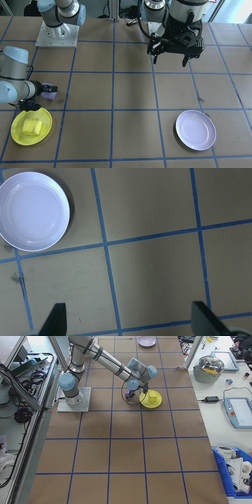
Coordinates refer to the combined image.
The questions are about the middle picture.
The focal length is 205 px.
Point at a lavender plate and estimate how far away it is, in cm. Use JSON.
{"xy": [31, 211], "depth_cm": 53.3}
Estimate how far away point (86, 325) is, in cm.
55.4
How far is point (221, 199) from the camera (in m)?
0.504
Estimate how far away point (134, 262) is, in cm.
53.1
